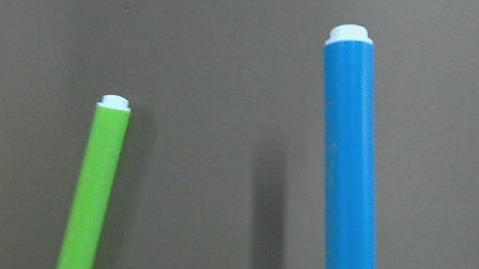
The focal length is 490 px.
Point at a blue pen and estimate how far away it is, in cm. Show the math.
Pixel: (349, 48)
Endpoints: (326, 192), (373, 192)
Size in pixels = 373 - 326 = 47 px
Actual size ≈ 1.4 cm
Distance from the camera = focal length * actual size / size in pixels = 490 * 1.4 / 47 = 14.6 cm
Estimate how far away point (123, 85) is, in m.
0.24
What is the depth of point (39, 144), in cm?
23.6
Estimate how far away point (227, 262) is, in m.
0.23
